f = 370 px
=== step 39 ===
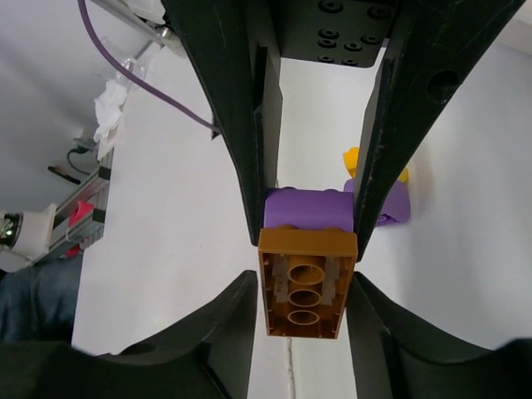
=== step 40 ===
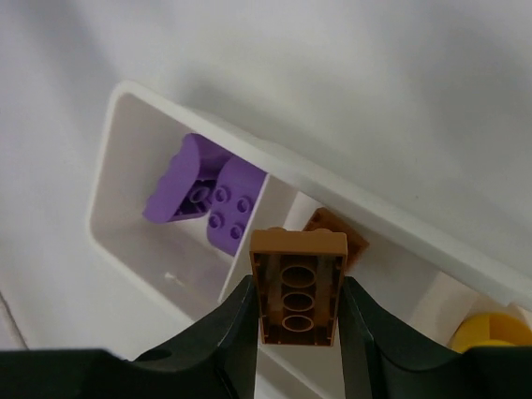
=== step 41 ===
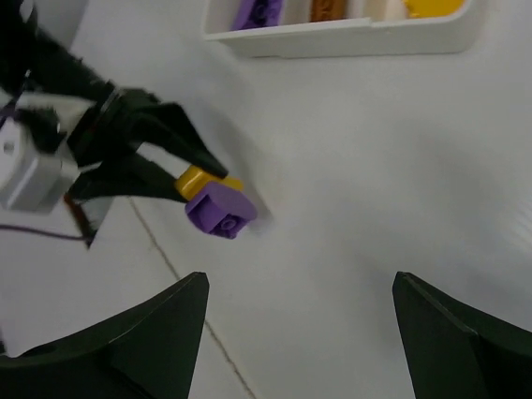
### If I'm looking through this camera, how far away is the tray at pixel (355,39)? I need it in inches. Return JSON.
{"result_in": 12.0}

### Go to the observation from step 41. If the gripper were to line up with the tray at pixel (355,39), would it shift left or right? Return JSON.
{"result": "right"}

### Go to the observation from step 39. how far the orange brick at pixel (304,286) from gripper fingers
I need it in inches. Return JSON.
{"result_in": 0.6}

